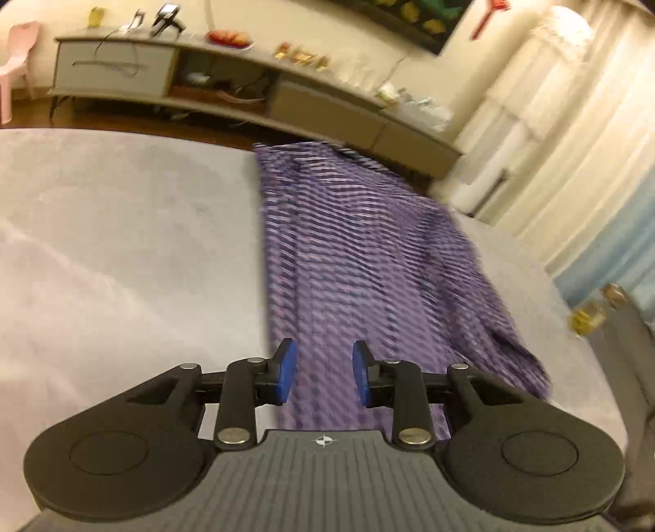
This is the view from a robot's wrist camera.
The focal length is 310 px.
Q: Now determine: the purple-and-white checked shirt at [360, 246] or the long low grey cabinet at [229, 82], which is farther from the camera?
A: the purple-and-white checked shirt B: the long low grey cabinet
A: B
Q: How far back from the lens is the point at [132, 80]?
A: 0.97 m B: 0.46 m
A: A
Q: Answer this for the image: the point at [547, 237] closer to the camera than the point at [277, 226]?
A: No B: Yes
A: A
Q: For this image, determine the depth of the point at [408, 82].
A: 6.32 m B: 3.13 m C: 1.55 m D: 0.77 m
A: C
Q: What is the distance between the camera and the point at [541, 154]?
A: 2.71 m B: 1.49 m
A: B
